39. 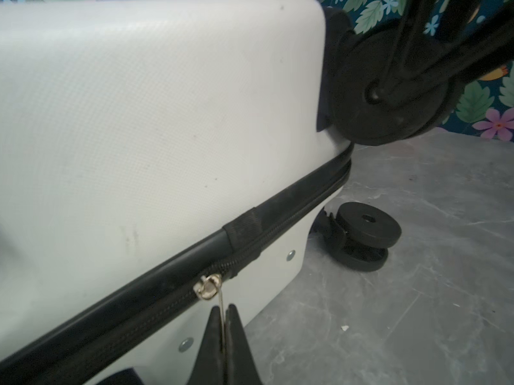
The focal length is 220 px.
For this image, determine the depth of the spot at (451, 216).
approximately 29.9 cm
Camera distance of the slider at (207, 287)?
approximately 9.8 cm
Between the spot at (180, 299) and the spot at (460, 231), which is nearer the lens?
the spot at (180, 299)
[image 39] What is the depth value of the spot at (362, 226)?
approximately 22.4 cm
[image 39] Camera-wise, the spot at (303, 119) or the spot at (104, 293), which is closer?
the spot at (104, 293)
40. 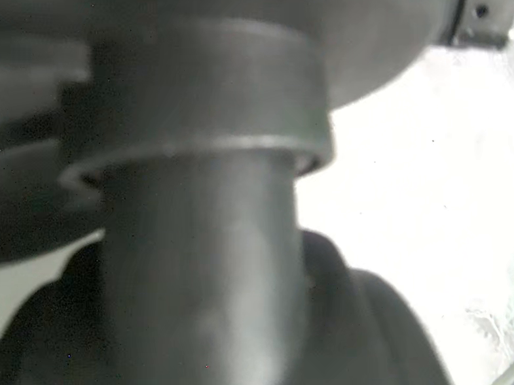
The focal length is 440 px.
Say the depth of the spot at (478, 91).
approximately 35.3 cm
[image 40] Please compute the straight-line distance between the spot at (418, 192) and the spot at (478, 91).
approximately 10.5 cm
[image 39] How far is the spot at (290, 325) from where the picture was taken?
approximately 19.8 cm
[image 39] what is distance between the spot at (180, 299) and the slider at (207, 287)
approximately 1.3 cm
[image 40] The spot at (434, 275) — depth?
approximately 31.1 cm
